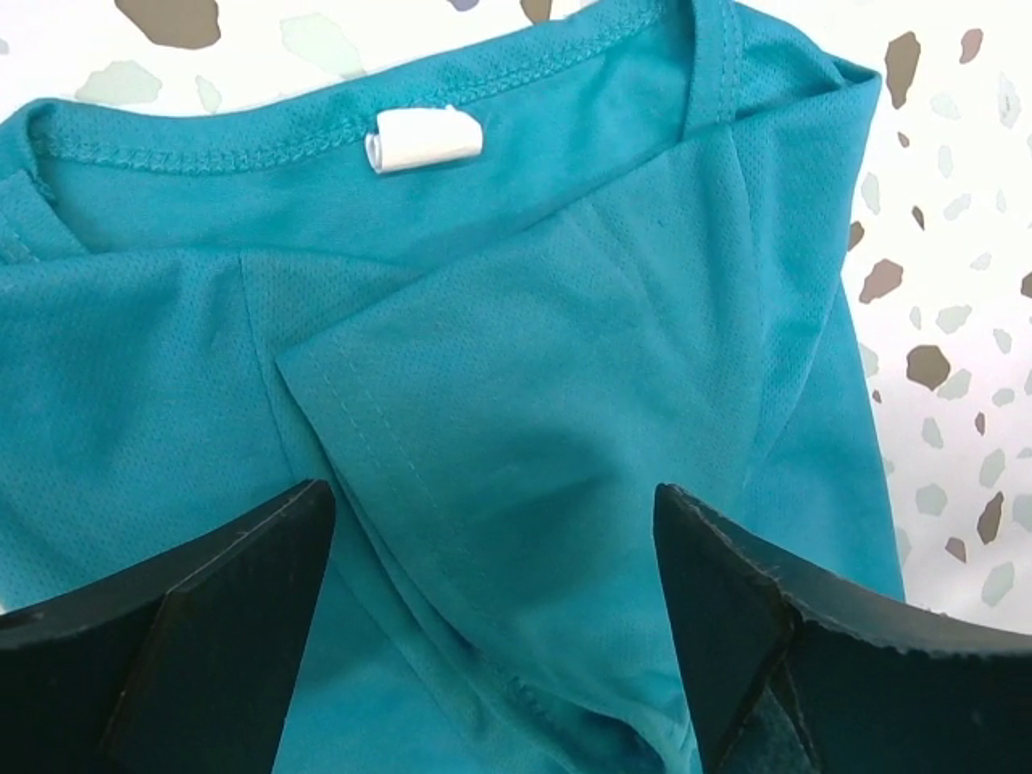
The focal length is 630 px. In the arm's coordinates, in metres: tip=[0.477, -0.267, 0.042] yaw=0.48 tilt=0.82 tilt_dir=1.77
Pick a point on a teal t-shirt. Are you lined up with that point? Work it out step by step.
Teal t-shirt: at (574, 318)
Spot straight below the gripper: (480, 486)
Error right in the picture ≈ 0.025 m
Error up in the picture ≈ 0.043 m
Picture right, in the arm's axes = (cos(yaw), sin(yaw)) = (cos(0.48), sin(0.48)) = (0.887, 0.462)
Picture up, in the arm's axes = (-sin(yaw), cos(yaw)) = (-0.462, 0.887)
Move = error right × picture right + error up × picture up = 0.025 × (0.887, 0.462) + 0.043 × (-0.462, 0.887) = (0.002, 0.050) m
Goal = tip + move = (0.477, -0.267) + (0.002, 0.050) = (0.479, -0.217) m
Distance to move = √(0.002² + 0.050²) = 0.050 m
Lined up (within 0.02 m)? 0.050 ≥ 0.02, so no
